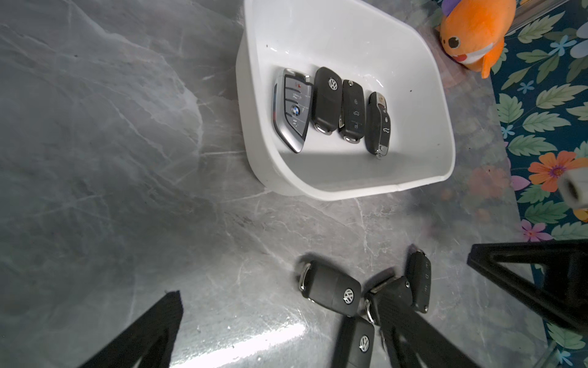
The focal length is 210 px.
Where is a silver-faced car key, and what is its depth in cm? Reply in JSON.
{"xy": [292, 88], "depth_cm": 19.6}
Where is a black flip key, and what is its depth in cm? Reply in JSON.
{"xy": [327, 97], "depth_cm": 21.4}
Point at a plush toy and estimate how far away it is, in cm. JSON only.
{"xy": [476, 22], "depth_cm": 34.4}
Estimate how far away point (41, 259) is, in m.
0.12
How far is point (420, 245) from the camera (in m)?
0.29
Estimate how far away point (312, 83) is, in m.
0.22
